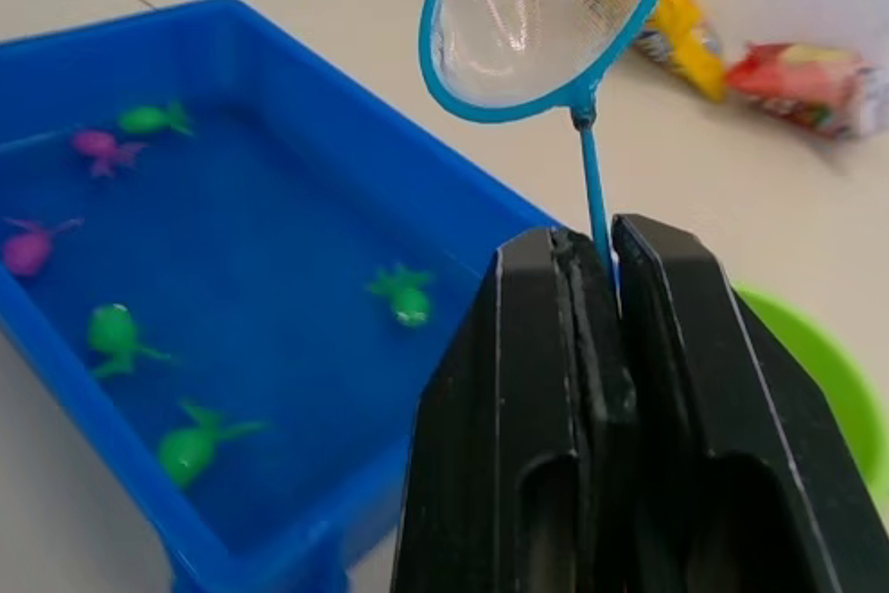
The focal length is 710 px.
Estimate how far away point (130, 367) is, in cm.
28.1
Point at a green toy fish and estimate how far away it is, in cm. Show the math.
Position in the image: (410, 302)
Edge pixels: (372, 294), (427, 296)
Span in pixels = √((427 - 372)² + (296 - 294)²) = 55 px
True span ≈ 2.8 cm
Distance = focal length · true span / span in pixels = 710 · 2.8 / 55 = 36.1 cm
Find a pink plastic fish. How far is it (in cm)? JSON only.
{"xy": [94, 144], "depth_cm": 37.1}
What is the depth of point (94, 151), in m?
0.371
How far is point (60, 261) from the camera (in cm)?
31.6
